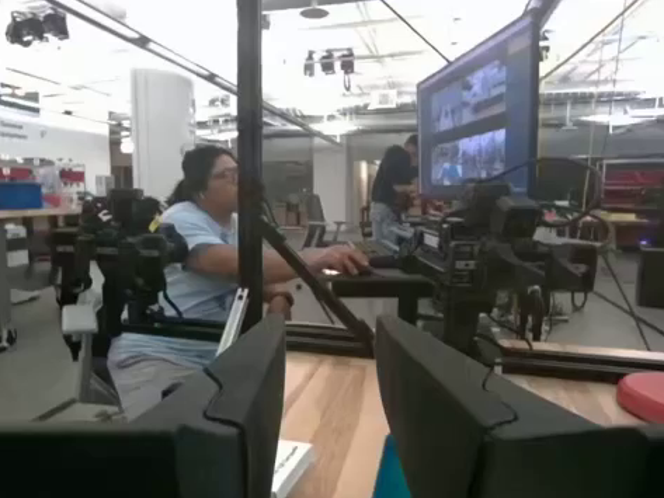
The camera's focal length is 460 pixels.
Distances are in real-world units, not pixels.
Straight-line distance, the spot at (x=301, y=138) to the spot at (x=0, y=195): 317 cm.
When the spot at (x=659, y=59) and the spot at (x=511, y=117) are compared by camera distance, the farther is the spot at (x=659, y=59).
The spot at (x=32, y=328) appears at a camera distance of 344 cm.
